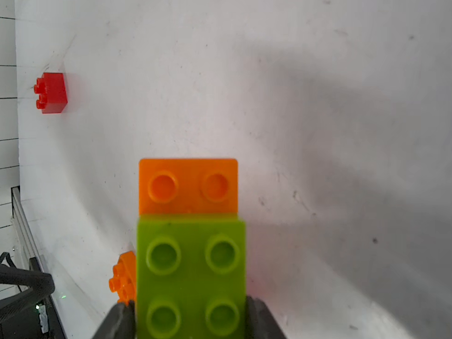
<question>Is the gap between the gripper fingertips and the flat orange brick at pixel column 186, row 185 at most 50 mm, measured in a straight line? Write 1 for yes and 0 for no.</question>
<answer>1</answer>
<question>Relative to the photo, should the long lime green studded brick at pixel column 192, row 320 be pushed down or up so it arrives at the flat orange brick at pixel column 186, row 185?</question>
<answer>up</answer>
